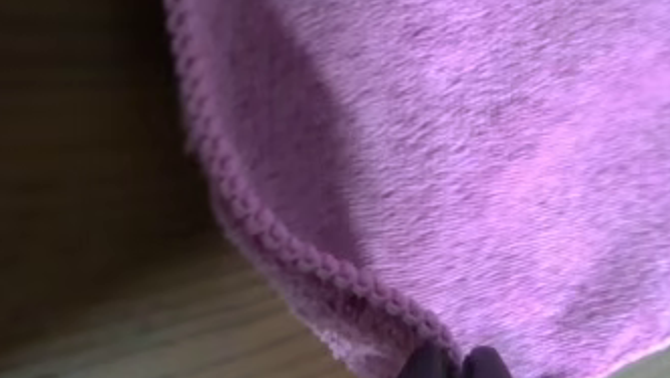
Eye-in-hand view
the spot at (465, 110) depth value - 133 mm
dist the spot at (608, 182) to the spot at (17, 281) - 134 mm
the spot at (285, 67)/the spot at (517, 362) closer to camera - the spot at (285, 67)
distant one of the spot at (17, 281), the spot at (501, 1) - the spot at (501, 1)
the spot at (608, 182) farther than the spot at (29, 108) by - 72 mm
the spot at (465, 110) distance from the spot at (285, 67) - 41 mm
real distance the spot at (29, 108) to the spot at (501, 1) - 90 mm
